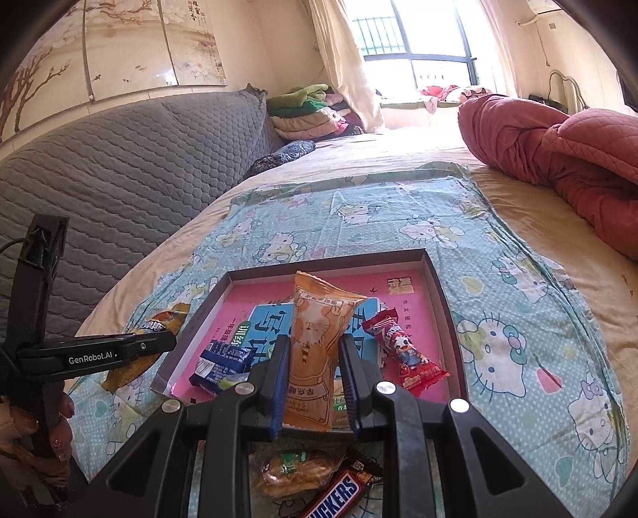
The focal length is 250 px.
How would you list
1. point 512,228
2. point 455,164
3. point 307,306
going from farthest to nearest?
point 455,164 > point 512,228 > point 307,306

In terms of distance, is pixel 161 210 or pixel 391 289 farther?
pixel 161 210

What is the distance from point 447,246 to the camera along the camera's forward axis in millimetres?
337

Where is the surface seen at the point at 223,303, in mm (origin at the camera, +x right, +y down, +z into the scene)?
(-142, 37, 353)

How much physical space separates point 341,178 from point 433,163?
27.8cm

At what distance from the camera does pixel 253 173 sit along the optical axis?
46.98 inches

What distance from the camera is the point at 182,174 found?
797mm

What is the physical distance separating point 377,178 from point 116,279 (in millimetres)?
794

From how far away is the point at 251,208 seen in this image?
27.08 inches

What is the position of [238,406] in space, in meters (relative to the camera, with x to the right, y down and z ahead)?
(-0.025, 0.041, 0.069)

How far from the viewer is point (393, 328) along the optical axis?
8.17 inches

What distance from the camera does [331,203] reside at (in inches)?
22.27

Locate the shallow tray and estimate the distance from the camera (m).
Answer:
(430, 302), 0.258 m

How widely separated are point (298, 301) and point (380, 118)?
2493 millimetres

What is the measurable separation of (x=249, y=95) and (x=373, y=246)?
170.1 centimetres

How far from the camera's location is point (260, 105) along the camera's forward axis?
55.69 inches

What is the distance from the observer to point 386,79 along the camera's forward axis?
2.288 m

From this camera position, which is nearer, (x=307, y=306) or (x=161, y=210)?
(x=307, y=306)
